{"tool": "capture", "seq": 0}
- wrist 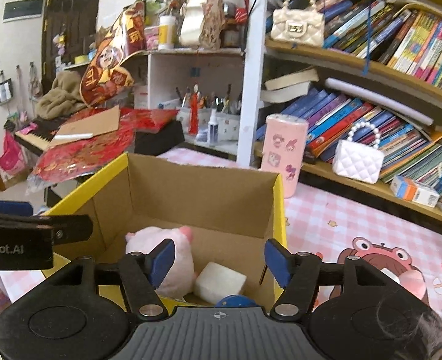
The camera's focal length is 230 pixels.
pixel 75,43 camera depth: 124.1cm.
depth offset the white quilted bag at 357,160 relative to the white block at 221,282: 23.0cm.
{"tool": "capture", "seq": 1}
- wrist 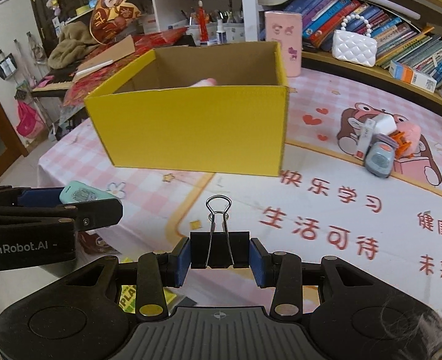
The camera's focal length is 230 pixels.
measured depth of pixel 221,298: 19.2cm.
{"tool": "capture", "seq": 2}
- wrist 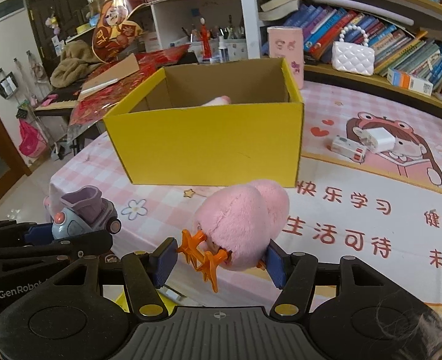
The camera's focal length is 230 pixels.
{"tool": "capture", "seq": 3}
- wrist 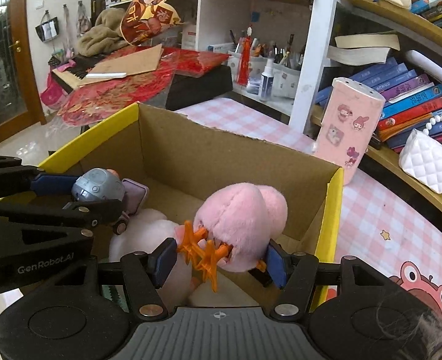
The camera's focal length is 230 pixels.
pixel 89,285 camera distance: 6.1cm.
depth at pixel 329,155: 32.6cm.
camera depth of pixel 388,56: 32.1cm.
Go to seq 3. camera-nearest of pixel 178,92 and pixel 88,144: Pixel 88,144.
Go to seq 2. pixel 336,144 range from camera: 32.4cm.
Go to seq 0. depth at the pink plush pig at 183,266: 22.4cm.
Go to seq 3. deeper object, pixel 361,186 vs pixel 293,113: Pixel 293,113.
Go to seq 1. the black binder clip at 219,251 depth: 11.9cm.
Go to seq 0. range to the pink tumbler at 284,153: 42.7cm.
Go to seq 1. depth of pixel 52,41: 147.1cm.
